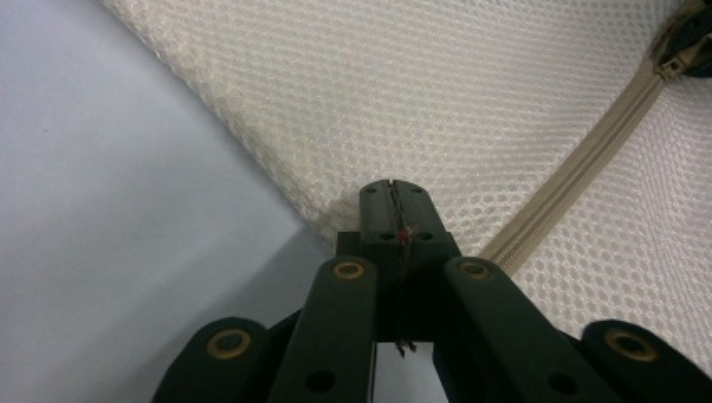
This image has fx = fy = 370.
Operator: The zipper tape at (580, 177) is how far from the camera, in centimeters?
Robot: 13.6 cm
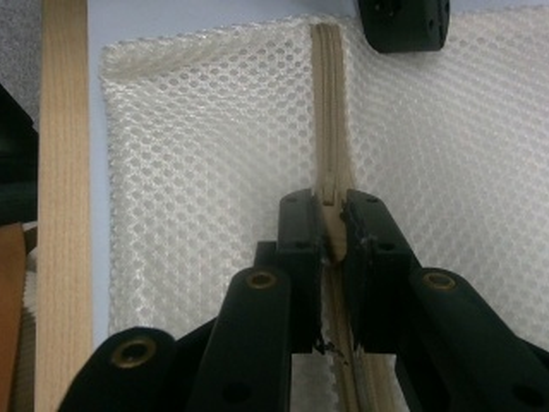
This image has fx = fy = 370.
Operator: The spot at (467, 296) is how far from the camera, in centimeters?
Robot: 6.3 cm
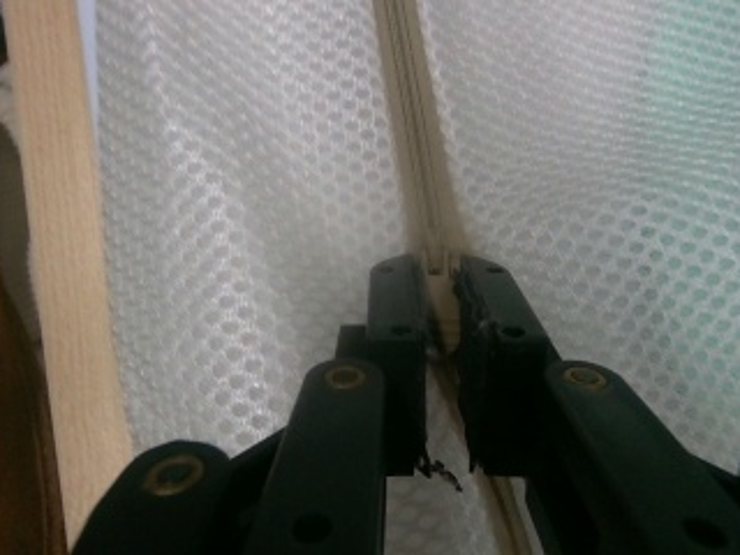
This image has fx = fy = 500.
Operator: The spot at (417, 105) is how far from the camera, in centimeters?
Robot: 11.0 cm
